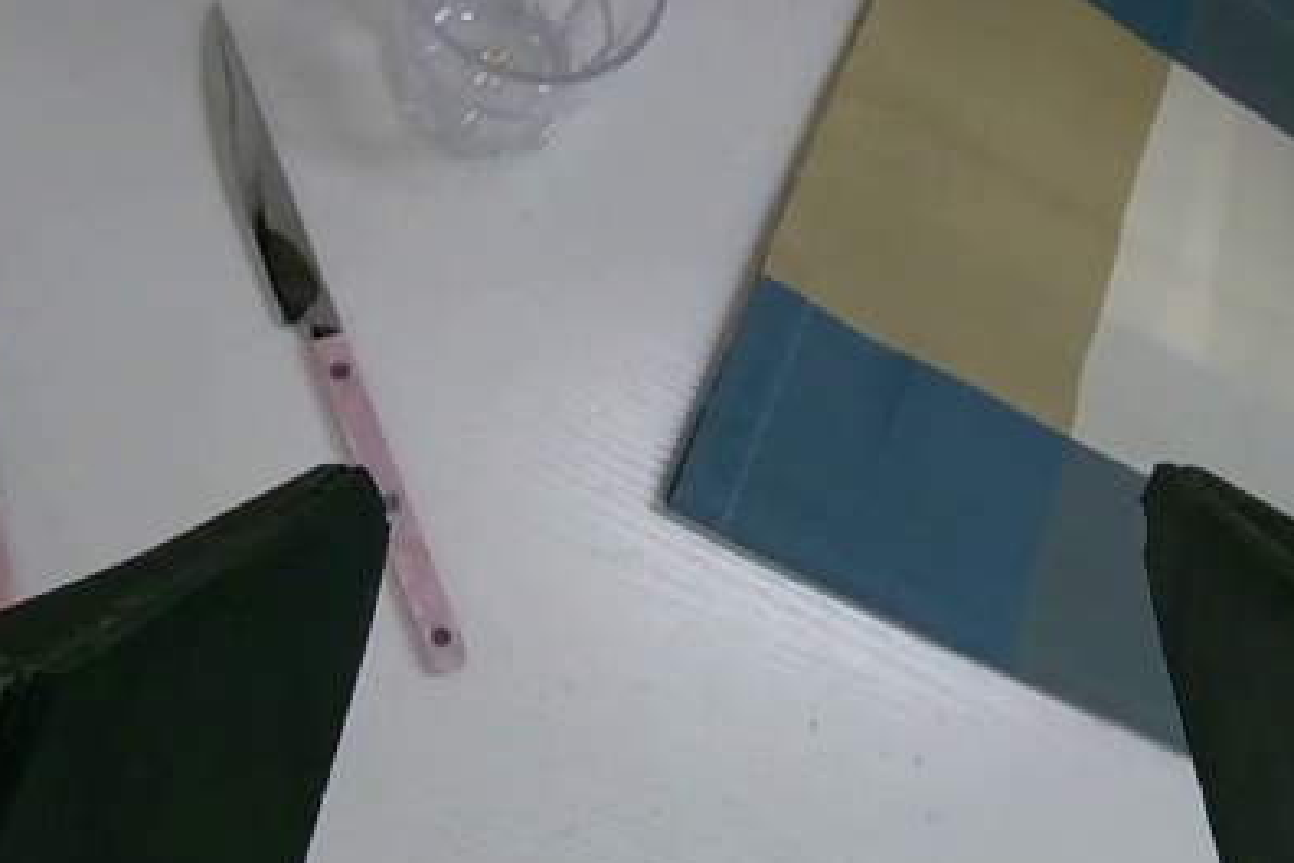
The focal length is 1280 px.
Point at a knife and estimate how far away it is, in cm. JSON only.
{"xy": [253, 171], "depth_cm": 42.0}
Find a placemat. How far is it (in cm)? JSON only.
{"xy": [1138, 210], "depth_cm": 55.9}
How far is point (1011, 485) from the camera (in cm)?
50.2
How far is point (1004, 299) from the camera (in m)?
0.520
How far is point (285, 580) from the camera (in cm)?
12.3
